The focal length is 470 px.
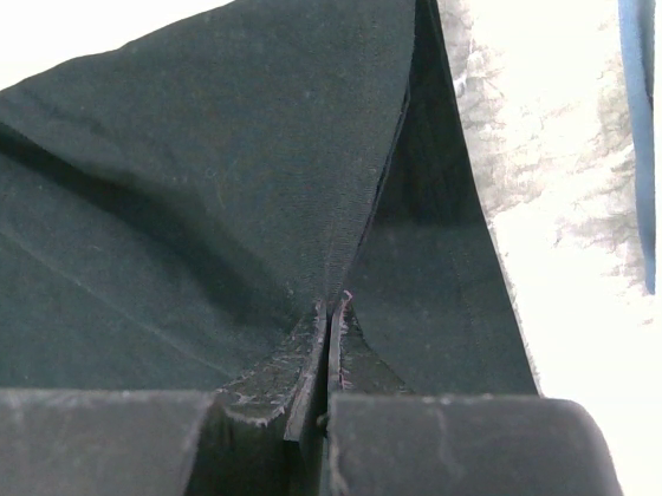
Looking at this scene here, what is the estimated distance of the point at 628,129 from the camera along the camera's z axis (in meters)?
0.193

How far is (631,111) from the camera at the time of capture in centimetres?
17.4

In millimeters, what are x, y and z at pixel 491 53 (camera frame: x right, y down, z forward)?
(71, -86, 202)

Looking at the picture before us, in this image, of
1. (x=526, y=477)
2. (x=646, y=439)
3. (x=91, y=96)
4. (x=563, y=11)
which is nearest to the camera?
(x=526, y=477)

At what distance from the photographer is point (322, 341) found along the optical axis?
10.9cm

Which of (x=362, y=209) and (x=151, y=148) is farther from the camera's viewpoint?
(x=151, y=148)

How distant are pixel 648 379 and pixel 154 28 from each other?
30.5 centimetres

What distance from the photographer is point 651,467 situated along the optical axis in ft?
0.734

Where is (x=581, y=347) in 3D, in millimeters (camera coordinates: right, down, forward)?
(122, 49, 220)

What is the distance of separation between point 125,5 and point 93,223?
123 mm

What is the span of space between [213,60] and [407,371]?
193 millimetres

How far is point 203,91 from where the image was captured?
24.8cm

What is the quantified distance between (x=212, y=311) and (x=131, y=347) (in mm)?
73

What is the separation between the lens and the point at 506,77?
0.203 m

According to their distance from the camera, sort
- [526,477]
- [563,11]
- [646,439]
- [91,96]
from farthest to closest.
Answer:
[91,96] → [646,439] → [563,11] → [526,477]

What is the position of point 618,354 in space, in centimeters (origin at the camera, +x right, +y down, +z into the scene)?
(13.9, 5.2, 21.6)

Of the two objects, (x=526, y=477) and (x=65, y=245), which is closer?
(x=526, y=477)

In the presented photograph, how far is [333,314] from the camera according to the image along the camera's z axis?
0.131 m

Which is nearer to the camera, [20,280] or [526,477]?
[526,477]

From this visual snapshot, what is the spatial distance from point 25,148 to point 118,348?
0.137 metres

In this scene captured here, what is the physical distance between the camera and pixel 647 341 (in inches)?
8.29

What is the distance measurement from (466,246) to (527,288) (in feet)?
0.118

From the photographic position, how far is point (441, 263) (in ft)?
0.765
